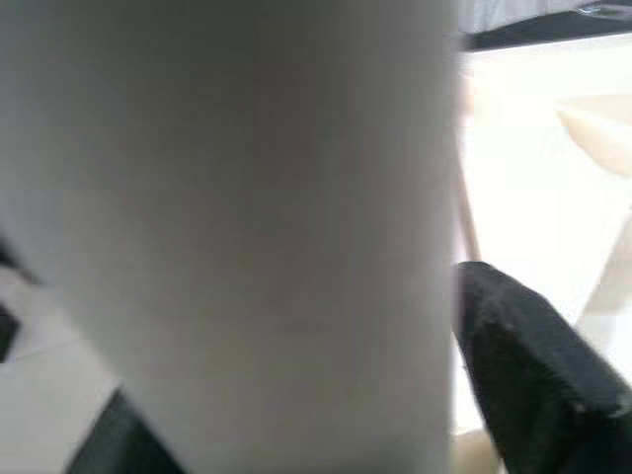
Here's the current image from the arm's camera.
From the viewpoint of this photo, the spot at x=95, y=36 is 3.3 cm away.
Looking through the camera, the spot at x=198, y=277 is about 4.4 cm away.
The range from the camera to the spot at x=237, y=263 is 4.3 cm.
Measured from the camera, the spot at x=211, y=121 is 3.5 cm away.
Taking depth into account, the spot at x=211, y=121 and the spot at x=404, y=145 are 2.1 cm apart.
